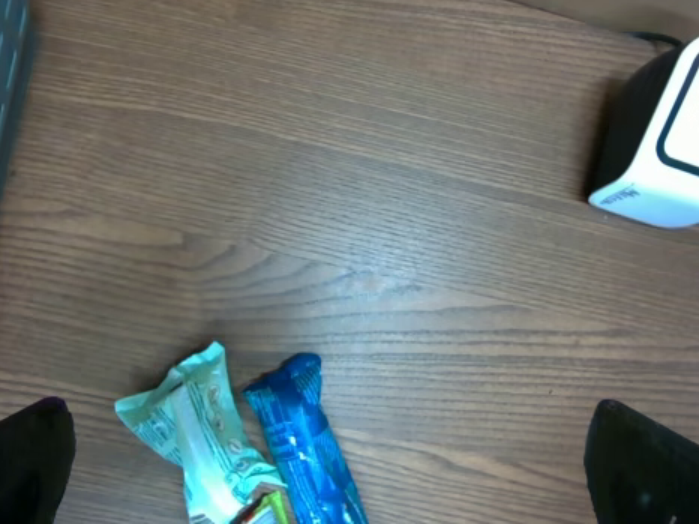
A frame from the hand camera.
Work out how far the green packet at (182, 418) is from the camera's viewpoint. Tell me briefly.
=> Close to 312 millimetres.
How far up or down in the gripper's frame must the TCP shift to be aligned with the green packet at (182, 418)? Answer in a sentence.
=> The up/down offset of the green packet at (182, 418) from the tool axis, in the gripper's own frame, is 159 millimetres down.
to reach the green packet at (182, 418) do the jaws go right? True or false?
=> false
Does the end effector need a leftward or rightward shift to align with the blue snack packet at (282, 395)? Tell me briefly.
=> Confirmed: left.
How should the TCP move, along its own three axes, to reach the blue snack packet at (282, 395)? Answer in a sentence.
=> It's 27 millimetres to the left, 160 millimetres down and 186 millimetres forward in the gripper's frame.
